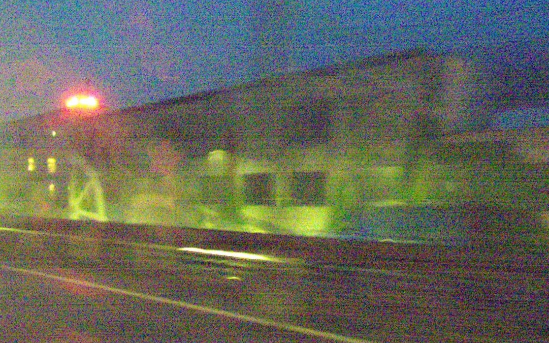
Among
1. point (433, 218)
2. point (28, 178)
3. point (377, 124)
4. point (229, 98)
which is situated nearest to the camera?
point (433, 218)

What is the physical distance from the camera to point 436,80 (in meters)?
32.5

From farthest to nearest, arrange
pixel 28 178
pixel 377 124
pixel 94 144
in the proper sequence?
pixel 28 178
pixel 94 144
pixel 377 124

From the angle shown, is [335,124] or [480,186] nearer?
[480,186]

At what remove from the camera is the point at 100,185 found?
2109 inches

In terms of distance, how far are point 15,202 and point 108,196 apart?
71.0ft

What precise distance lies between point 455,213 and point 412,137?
644 cm

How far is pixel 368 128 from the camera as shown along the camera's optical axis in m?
35.0

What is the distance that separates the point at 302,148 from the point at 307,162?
113cm

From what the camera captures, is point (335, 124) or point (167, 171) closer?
point (335, 124)

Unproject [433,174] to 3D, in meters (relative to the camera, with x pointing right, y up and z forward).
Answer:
(9.65, -0.18, 32.61)

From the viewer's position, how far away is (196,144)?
4444 cm

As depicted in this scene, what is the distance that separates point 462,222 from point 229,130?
66.5 feet

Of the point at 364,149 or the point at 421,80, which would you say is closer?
the point at 421,80

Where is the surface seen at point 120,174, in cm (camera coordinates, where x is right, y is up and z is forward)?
(-1665, -38, 5127)

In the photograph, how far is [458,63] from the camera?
33.9 meters

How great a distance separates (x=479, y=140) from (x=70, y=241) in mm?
26501

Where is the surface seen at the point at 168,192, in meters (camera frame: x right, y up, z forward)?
(-10.36, -2.01, 46.88)

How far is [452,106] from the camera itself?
32.7 metres

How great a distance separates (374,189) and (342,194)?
7.83 feet

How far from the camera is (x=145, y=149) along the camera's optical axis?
48.7 meters

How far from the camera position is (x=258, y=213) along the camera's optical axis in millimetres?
40546

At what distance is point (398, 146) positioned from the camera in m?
33.8
